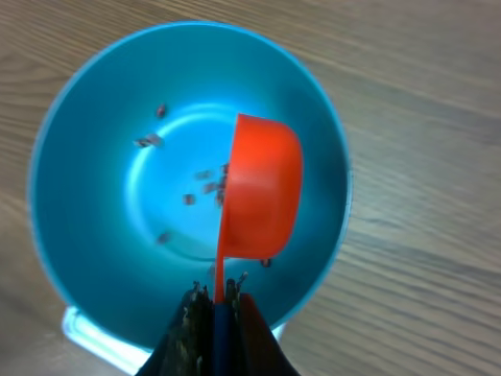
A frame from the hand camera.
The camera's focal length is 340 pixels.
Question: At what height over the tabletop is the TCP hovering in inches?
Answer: 6.4 inches

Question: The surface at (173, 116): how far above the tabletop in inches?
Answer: 1.8 inches

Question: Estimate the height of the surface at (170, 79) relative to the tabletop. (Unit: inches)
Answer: 2.6 inches

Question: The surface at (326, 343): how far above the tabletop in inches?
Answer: 0.0 inches

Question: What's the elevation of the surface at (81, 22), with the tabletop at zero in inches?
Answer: 0.0 inches

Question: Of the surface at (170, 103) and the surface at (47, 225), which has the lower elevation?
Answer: the surface at (170, 103)

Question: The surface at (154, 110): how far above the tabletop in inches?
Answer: 2.0 inches

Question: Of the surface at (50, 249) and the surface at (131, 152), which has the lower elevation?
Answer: the surface at (131, 152)

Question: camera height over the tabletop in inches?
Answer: 10.2 inches

